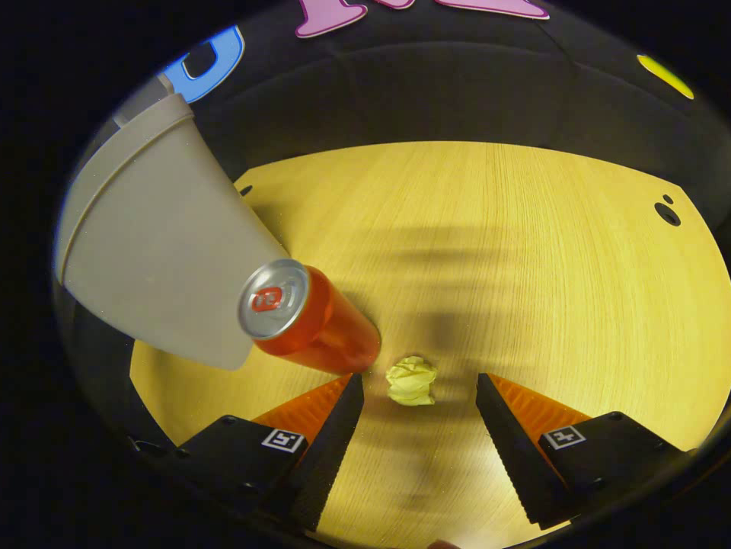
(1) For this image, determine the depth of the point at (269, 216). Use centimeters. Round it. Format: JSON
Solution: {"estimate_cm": 39}
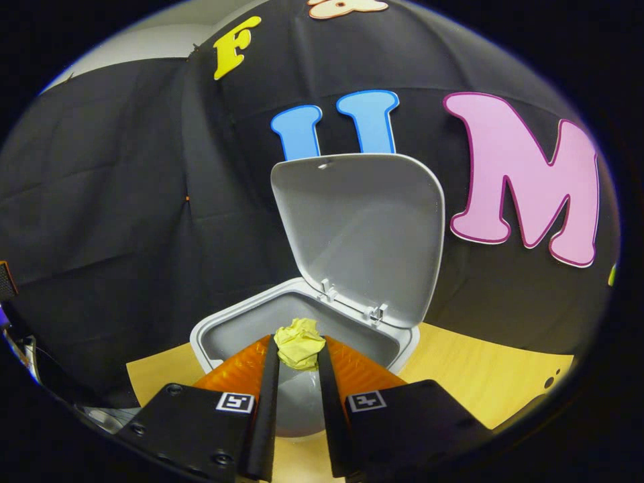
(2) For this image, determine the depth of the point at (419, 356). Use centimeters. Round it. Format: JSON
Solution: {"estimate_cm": 43}
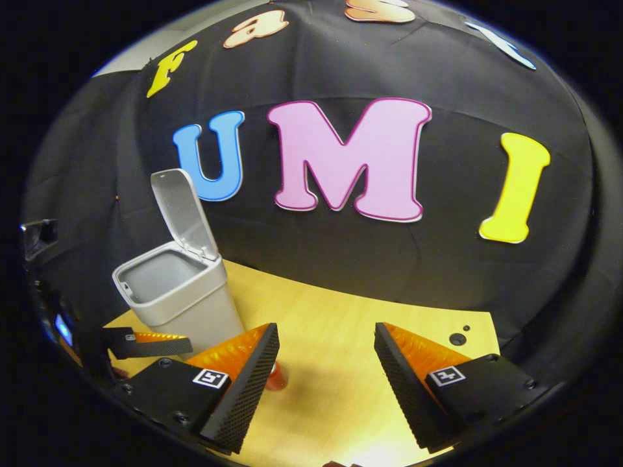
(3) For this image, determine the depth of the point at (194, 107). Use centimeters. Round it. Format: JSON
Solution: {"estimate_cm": 49}
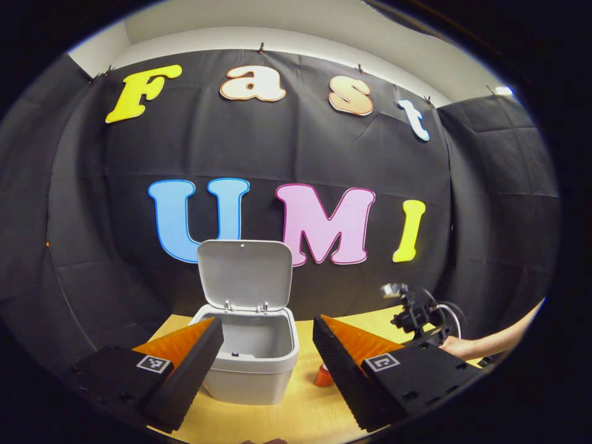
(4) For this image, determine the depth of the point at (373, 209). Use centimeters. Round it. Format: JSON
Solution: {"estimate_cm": 70}
